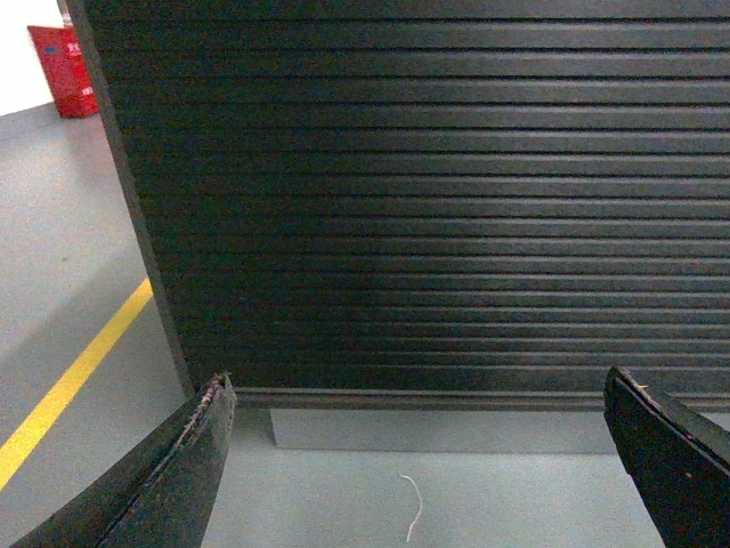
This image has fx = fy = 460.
Query: I'd like to know which is nearer the camera: the surface at (501, 174) or the surface at (405, 529).
Result: The surface at (501, 174) is in front.
Query: Compare the surface at (314, 351) with the surface at (142, 159): which one is closer to the camera?
Result: The closer one is the surface at (142, 159).
Query: Which one is deeper in the image, the surface at (370, 362) or the surface at (157, 208)?
Result: That's the surface at (370, 362).
Query: Where along the depth axis is the surface at (232, 317), counting from the camera?
Result: It's 56.3 centimeters away.
